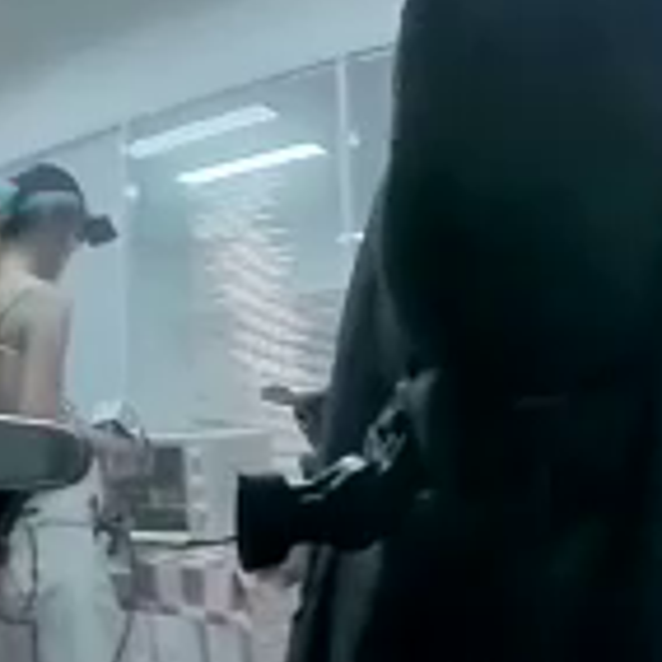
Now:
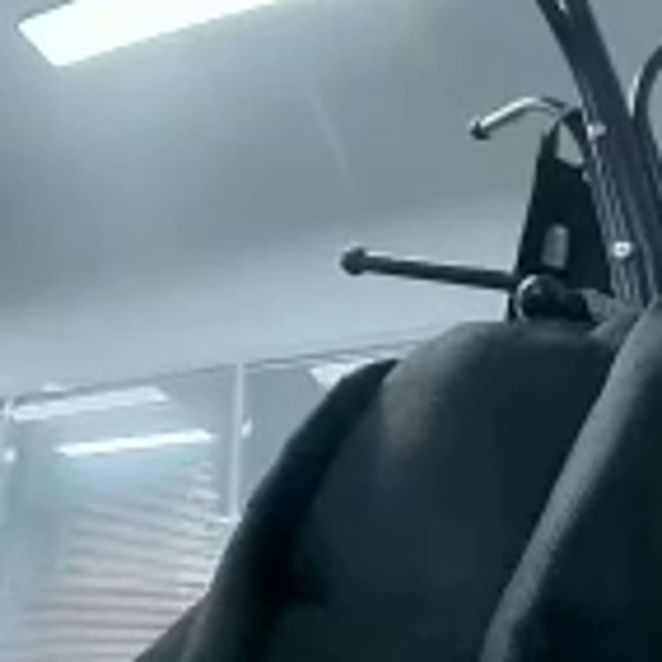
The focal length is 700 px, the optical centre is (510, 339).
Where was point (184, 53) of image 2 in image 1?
out of view
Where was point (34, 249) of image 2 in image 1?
out of view
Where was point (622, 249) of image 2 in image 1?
out of view
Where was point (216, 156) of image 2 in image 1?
out of view
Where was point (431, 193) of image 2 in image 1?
out of view
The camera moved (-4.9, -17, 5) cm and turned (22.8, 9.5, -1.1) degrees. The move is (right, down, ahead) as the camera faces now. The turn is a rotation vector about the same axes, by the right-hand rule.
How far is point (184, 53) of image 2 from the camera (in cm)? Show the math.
Same point in image 1: out of view, so can't triangulate
Estimated depth ≈ 242.7 cm
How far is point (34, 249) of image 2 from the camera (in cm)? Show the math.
Same point in image 1: out of view, so can't triangulate
Estimated depth ≈ 295.6 cm
